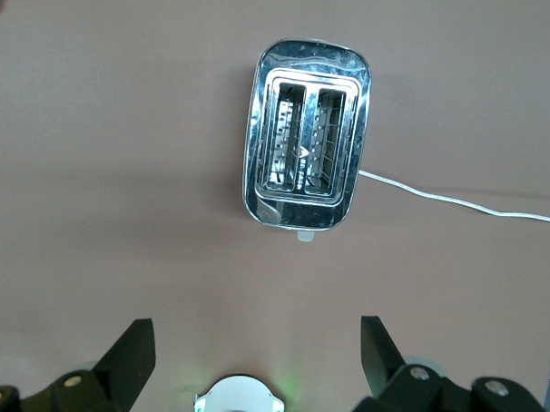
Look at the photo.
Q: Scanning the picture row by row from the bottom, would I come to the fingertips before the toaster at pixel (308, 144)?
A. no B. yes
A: B.
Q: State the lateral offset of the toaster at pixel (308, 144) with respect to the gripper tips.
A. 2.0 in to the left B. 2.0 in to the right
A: B.
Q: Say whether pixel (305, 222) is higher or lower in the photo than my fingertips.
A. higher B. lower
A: A.
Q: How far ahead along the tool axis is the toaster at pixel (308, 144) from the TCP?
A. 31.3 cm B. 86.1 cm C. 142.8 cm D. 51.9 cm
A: A.
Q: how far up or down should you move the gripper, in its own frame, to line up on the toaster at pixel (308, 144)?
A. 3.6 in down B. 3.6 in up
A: B.
